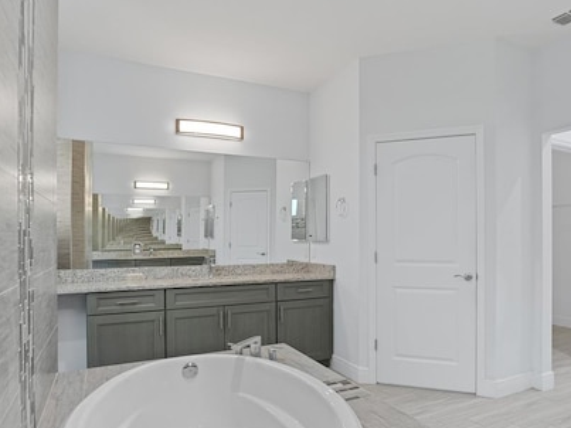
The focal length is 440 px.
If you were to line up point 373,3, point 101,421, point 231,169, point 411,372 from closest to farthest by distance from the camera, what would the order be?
point 101,421 < point 373,3 < point 411,372 < point 231,169

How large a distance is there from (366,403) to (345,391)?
14cm

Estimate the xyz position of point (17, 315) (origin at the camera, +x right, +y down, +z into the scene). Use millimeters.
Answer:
(-691, 270, 1254)

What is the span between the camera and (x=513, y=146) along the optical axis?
125 inches

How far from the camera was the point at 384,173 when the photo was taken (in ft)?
11.3

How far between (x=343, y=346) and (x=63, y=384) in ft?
7.22

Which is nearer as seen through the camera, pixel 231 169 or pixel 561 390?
pixel 561 390

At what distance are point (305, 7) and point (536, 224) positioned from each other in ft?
7.47

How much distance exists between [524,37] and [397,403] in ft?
9.15

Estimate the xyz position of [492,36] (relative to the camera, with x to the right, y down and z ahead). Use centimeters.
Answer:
(149, -128, 308)

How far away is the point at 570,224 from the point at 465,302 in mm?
3176

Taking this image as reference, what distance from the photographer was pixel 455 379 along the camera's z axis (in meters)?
3.10

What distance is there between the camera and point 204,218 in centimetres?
399

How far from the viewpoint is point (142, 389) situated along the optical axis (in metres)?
2.12

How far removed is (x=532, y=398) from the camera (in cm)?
290

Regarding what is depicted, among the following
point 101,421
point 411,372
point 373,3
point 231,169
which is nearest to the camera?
point 101,421

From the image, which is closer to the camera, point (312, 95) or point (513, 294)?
point (513, 294)

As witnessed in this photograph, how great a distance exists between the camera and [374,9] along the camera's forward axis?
9.27ft

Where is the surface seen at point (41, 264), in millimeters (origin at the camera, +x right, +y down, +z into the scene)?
(-855, 185, 1705)

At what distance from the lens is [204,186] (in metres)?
4.03

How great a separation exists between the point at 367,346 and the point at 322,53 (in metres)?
2.32

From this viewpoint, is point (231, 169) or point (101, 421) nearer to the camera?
point (101, 421)

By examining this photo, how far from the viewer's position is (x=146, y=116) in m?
3.81
